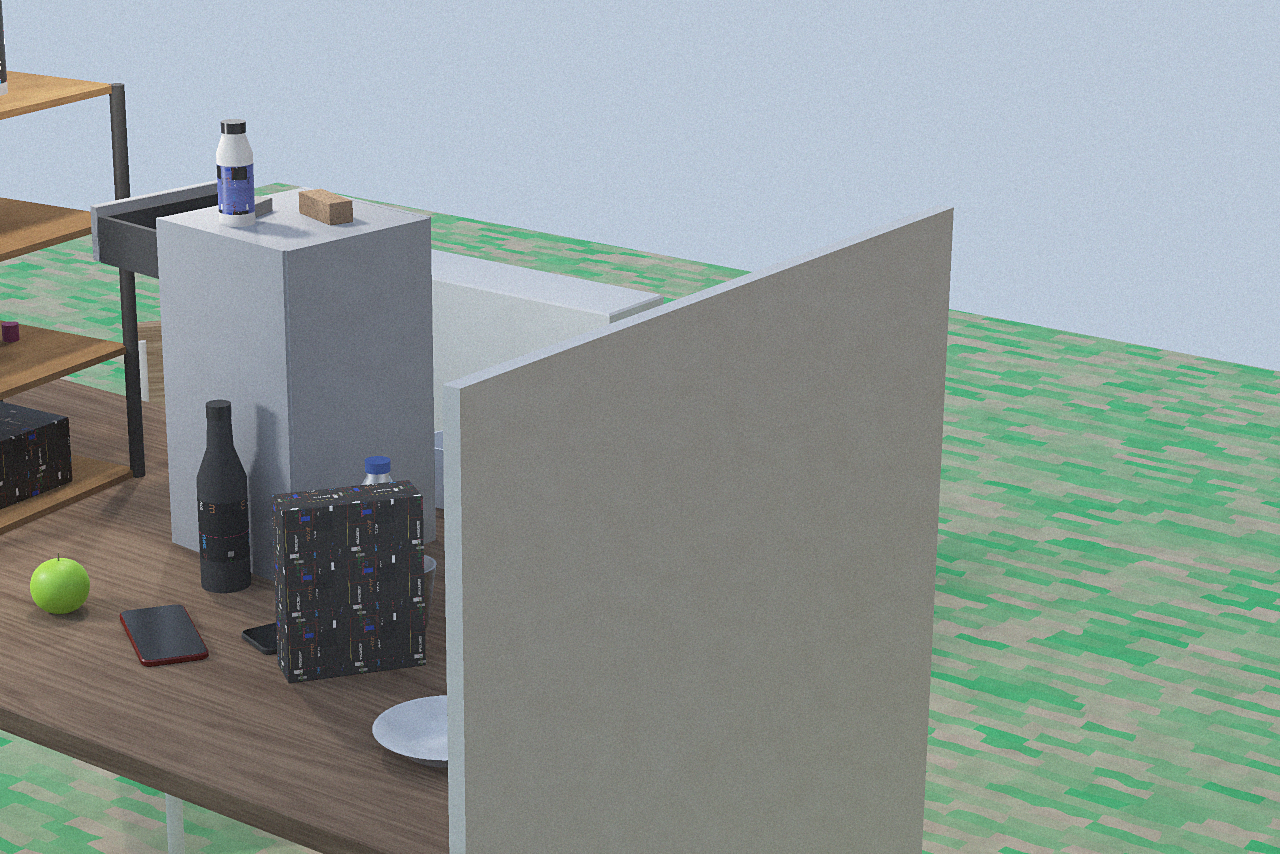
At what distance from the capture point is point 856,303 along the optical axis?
2764 millimetres

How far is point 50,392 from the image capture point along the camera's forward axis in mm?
3827

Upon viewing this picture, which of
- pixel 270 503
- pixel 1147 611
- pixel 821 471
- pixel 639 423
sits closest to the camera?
pixel 639 423

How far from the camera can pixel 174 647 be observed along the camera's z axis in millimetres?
2892

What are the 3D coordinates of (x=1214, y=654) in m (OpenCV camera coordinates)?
(1.188, 0.471, 5.265)

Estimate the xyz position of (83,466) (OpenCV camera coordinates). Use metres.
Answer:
(-0.760, 0.054, 3.478)

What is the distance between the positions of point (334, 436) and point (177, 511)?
0.270 meters

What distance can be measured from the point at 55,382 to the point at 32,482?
1.796 feet

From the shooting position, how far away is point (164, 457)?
3.547 m

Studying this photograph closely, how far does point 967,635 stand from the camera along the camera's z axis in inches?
210.54

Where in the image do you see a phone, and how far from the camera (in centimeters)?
(163, 635), 292.5 centimeters

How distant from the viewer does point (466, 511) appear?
2.269 m

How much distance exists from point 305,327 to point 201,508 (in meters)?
0.255

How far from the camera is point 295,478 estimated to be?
304.3 centimetres

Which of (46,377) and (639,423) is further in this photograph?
(46,377)

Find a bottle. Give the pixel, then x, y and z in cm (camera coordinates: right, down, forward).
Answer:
(222, 507), at (-49.8, 9.6, 303.7)

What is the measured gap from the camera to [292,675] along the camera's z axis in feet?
9.246

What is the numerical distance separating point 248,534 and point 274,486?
0.068 metres

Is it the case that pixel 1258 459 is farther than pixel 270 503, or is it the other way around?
pixel 1258 459
